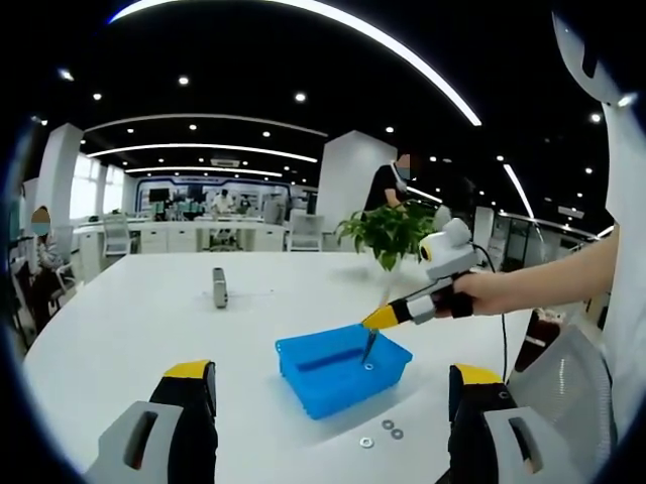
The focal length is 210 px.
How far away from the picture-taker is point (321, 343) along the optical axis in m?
0.317

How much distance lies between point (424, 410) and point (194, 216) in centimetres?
560.0

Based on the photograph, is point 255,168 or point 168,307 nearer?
point 168,307

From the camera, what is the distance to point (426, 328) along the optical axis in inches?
18.55

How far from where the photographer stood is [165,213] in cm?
396.5

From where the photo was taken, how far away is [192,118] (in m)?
2.467

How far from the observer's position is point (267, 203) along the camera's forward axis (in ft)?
11.083

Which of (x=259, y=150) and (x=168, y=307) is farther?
(x=259, y=150)

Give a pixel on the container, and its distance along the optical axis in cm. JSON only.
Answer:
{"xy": [317, 394], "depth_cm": 19.4}

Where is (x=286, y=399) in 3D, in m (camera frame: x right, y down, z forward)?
(-0.064, 0.179, 0.231)

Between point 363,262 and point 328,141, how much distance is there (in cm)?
360.9

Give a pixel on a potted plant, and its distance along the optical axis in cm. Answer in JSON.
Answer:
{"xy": [389, 233], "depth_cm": 69.7}

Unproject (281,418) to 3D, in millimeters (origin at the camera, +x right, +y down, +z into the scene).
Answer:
(-64, 187, 198)

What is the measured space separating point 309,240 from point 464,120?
2.896 m

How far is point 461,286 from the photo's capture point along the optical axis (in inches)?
9.50

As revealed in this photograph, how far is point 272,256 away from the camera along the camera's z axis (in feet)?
3.394

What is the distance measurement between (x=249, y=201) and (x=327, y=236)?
2910 millimetres

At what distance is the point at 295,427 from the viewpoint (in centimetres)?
18.9

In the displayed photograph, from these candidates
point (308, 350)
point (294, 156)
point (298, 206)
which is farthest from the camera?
point (298, 206)
